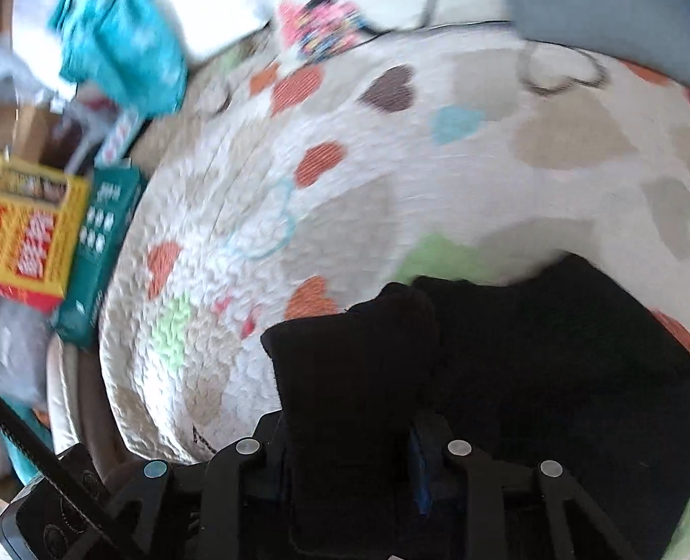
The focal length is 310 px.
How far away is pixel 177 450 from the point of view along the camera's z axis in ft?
1.024

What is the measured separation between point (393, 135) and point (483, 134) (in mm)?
92

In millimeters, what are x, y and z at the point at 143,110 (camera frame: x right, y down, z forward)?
(-391, -340, 451)

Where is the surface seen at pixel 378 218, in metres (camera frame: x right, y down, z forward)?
(0.030, -0.056, 0.276)

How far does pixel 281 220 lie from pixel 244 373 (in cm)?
16.5

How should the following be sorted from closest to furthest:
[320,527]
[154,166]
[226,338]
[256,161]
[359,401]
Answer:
[320,527]
[359,401]
[226,338]
[256,161]
[154,166]

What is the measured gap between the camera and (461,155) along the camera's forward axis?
0.834 ft

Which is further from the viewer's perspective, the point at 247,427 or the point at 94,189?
the point at 94,189

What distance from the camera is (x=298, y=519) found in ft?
0.206

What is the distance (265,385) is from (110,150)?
576 millimetres

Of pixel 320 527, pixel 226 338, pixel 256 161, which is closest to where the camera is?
pixel 320 527

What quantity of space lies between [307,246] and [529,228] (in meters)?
0.201

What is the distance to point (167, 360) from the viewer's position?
1.159 ft

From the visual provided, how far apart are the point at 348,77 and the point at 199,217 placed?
10.89 inches

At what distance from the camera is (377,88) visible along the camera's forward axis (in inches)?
12.72

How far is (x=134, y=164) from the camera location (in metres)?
0.467

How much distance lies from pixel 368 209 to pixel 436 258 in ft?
0.273

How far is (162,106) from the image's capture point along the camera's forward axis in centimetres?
46.6

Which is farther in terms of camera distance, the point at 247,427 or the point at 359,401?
the point at 247,427

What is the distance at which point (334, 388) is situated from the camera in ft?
0.274

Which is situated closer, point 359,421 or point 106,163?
point 359,421

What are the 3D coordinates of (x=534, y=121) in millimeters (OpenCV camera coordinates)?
(173, -152, 224)

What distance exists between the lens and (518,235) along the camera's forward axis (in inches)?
8.13
